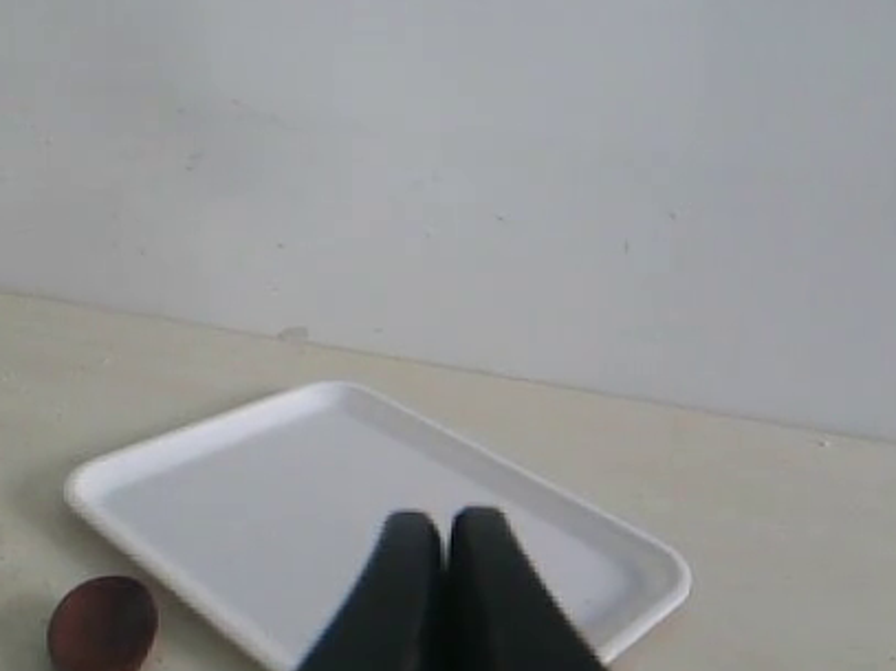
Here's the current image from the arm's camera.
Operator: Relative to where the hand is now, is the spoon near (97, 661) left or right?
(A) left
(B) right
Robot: A
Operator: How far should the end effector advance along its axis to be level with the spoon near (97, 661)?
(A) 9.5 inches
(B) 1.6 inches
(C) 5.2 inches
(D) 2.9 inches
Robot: A
